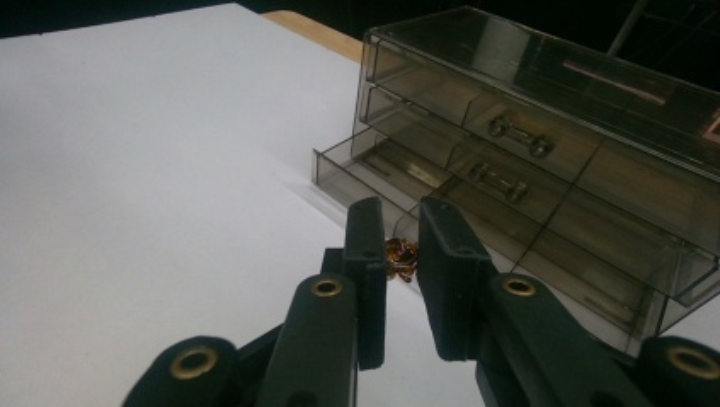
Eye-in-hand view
Q: Give an estimate of the distance between the spot at (41, 392) and the spot at (690, 215). Report lengths in cm.
A: ~29.9 cm
Q: Give an estimate of the distance between the spot at (22, 332) and the spot at (533, 237). Report lengths in cm.
A: ~27.8 cm
Q: Give an estimate of the distance between the spot at (138, 203) and the spot at (332, 172). Report lengths in cm.
A: ~13.1 cm
Q: What depth does the camera see the spot at (41, 392) at in cm?
A: ~15.8 cm
